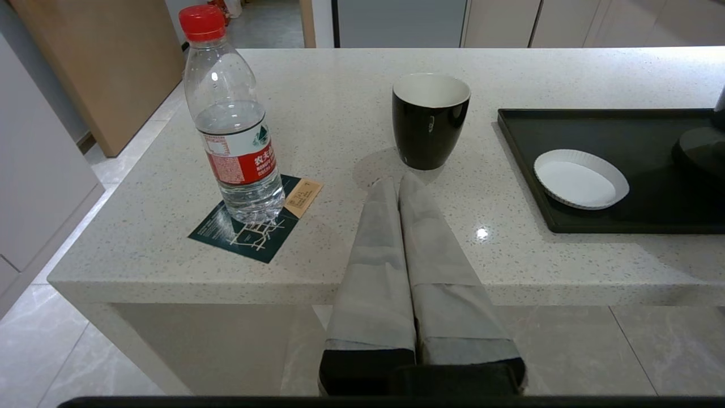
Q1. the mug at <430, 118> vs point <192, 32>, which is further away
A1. mug at <430, 118>

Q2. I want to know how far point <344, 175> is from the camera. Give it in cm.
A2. 46.2

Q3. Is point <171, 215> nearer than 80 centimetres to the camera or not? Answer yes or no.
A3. yes

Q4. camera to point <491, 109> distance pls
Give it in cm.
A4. 58.3

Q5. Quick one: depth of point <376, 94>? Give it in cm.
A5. 62.1

